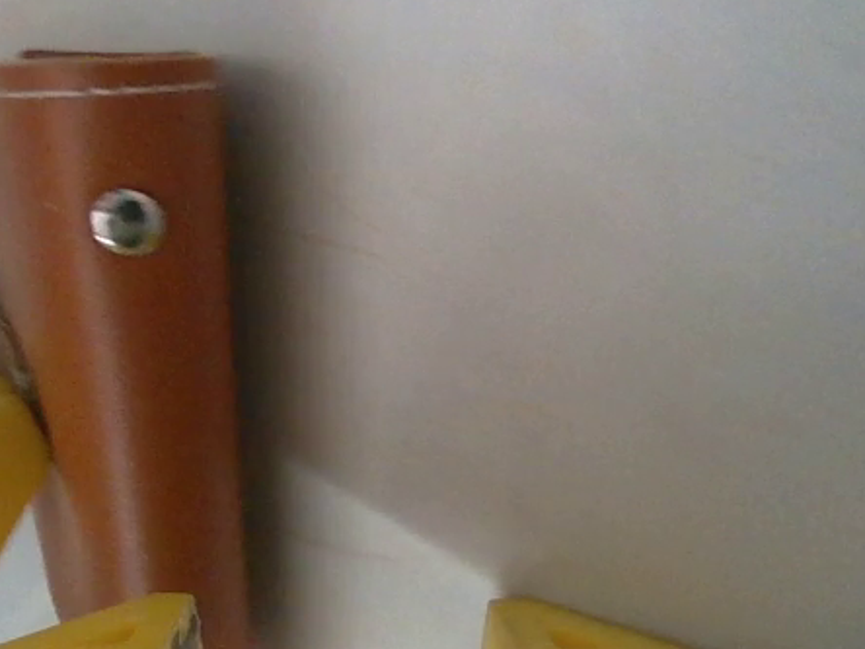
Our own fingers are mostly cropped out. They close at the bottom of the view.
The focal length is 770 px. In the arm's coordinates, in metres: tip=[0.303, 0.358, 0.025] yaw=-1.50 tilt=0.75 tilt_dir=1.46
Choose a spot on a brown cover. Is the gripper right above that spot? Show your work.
Brown cover: pixel (125, 336)
Going straight down, the gripper lands at: (405, 584)
Gap right in the image ≈ -0.023 m
Gap up in the image ≈ 0.036 m
Image right, in the arm's axes = (cos(yaw), sin(yaw)) = (cos(-1.50), sin(-1.50)) = (0.071, -0.997)
Image up, in the arm's axes = (-sin(yaw), cos(yaw)) = (0.997, 0.071)
Move = gap right · image right + gap up · image up = -0.023 · (0.071, -0.997) + 0.036 · (0.997, 0.071) = (0.034, 0.025) m
Goal = tip + move = (0.303, 0.358) + (0.034, 0.025) = (0.337, 0.383) m
Distance to move = √(0.034² + 0.025²) = 0.042 m
Lined up (within 0.02 m)? 0.042 ≥ 0.02, so no
